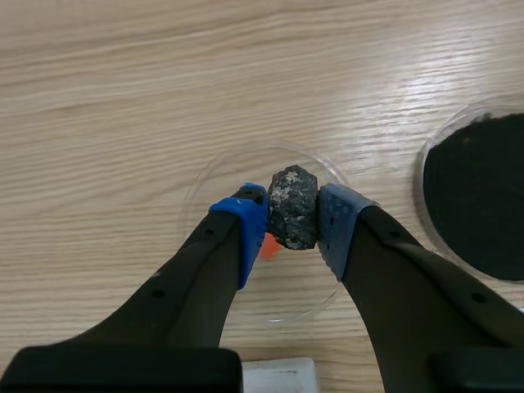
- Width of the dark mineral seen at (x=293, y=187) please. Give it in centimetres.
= 2.0
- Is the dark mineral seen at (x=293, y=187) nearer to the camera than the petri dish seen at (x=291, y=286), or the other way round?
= dark mineral
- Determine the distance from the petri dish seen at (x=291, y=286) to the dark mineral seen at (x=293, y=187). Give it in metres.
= 0.054
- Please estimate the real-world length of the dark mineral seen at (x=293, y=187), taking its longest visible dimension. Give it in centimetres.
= 3.7
